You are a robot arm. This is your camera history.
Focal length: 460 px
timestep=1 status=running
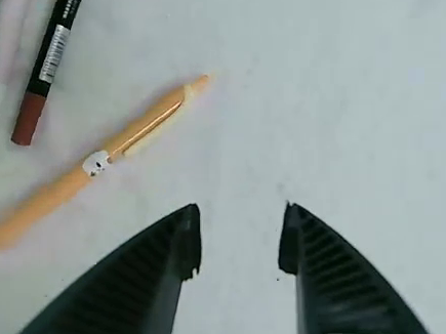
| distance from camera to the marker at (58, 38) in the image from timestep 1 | 24.6 cm |
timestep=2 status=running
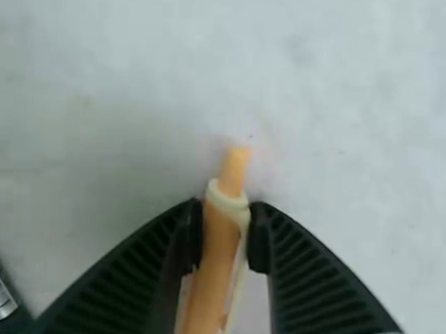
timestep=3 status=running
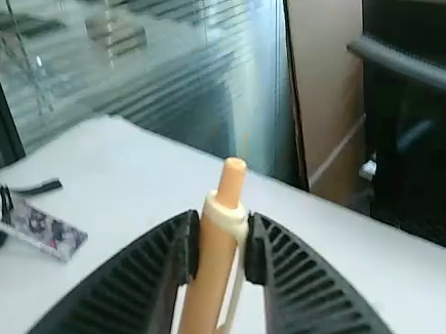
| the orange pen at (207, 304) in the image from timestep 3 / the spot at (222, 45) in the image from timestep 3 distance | 100.1 cm |
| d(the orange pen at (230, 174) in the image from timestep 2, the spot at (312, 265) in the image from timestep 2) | 4.4 cm |
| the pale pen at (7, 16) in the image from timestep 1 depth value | 24.4 cm |
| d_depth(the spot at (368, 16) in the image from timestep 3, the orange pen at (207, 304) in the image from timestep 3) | 125.3 cm |
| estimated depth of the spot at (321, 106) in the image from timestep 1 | 28.7 cm |
